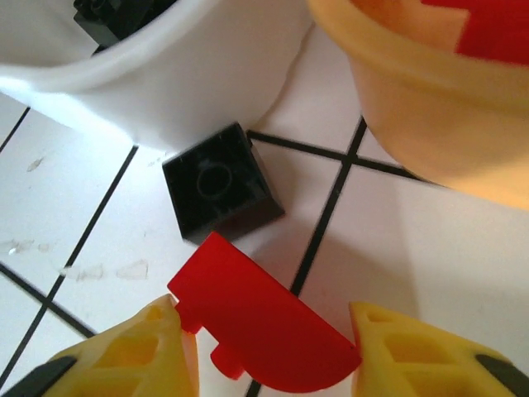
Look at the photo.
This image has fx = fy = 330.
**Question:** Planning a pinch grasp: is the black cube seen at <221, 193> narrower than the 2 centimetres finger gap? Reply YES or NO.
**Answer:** NO

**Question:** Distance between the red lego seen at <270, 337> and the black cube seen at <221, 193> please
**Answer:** about 4.8 centimetres

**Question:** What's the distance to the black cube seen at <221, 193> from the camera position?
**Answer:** about 10.5 centimetres

